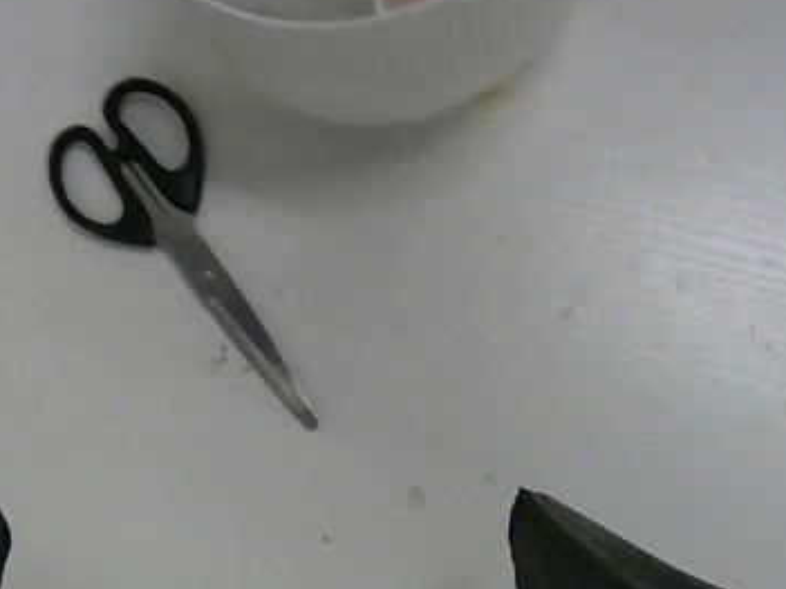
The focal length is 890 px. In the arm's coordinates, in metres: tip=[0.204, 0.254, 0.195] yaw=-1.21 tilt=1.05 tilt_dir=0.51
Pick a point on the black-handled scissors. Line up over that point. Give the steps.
Black-handled scissors: pixel (160, 195)
Where the gripper would land: (399, 528)
Gap right in the image ≈ -0.088 m
Gap up in the image ≈ 0.130 m
Image right, in the arm's axes = (cos(yaw), sin(yaw)) = (cos(-1.21), sin(-1.21)) = (0.353, -0.936)
Image up, in the arm's axes = (-sin(yaw), cos(yaw)) = (0.936, 0.353)
Move = gap right × image right + gap up × image up = -0.088 × (0.353, -0.936) + 0.130 × (0.936, 0.353) = (0.091, 0.128) m
Target = tip + move = (0.204, 0.254) + (0.091, 0.128) = (0.295, 0.382) m
Length of the move = √(0.091² + 0.128²) = 0.157 m
Lined up already (within 0.02 m)? 0.157 ≥ 0.02, so no
